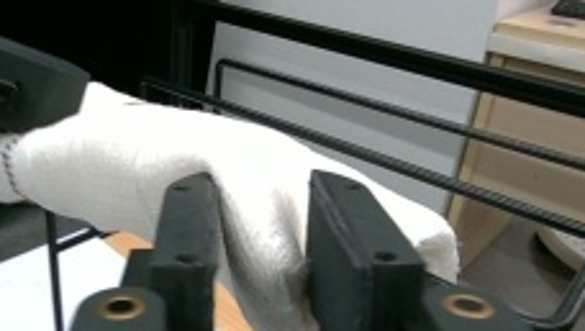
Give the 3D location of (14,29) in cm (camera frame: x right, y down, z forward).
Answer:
(-67.5, -33.2, 128.1)

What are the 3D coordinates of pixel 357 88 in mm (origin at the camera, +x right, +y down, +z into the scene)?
(165, -201, 1508)

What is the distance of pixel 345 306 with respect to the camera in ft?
0.262

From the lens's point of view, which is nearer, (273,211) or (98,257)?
(273,211)

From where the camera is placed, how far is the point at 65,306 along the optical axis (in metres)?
0.474

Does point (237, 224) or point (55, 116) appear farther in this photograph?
point (55, 116)

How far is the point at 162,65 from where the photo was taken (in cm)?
147.9

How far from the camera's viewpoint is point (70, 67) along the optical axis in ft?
0.546

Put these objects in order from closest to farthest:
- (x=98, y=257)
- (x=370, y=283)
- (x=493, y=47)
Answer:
(x=370, y=283) → (x=98, y=257) → (x=493, y=47)

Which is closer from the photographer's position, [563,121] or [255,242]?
[255,242]

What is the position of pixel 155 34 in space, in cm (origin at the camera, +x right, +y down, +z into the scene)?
(-36.5, -34.7, 145.2)

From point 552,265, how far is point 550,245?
0.081 m

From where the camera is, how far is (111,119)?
154 millimetres

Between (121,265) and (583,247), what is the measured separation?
1.538 metres

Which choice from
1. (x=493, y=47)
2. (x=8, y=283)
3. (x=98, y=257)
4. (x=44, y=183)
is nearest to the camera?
(x=44, y=183)

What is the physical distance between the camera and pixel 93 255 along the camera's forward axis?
54.9 centimetres

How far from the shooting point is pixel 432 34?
4.416ft

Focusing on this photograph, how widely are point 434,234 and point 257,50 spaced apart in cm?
159.6

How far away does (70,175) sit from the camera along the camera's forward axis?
15.1cm

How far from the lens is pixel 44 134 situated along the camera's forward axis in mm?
160

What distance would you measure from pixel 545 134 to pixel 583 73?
173 mm

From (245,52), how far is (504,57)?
0.734 m

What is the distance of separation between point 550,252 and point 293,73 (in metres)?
0.991
